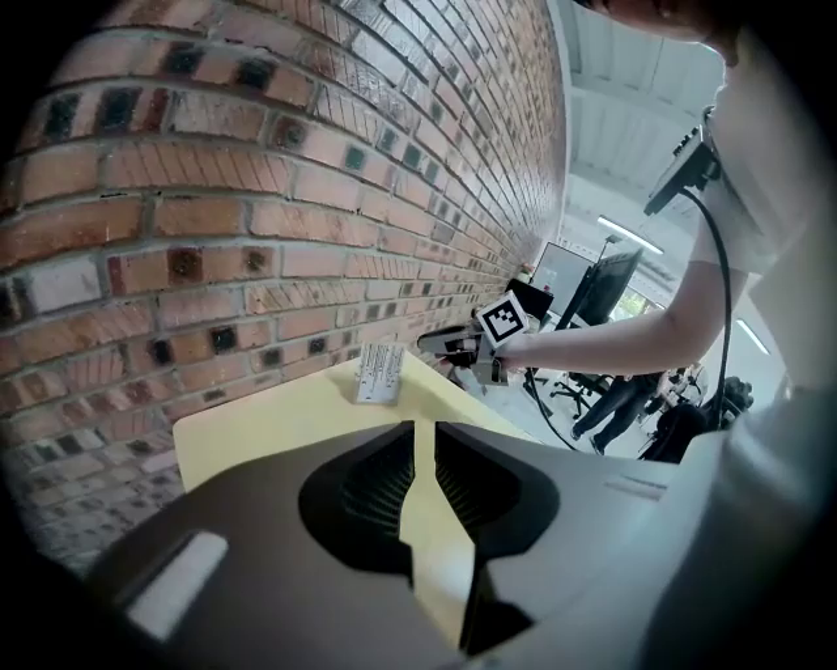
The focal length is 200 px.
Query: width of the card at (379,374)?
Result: 8.4 centimeters
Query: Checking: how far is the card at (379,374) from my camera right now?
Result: 39.9 centimeters
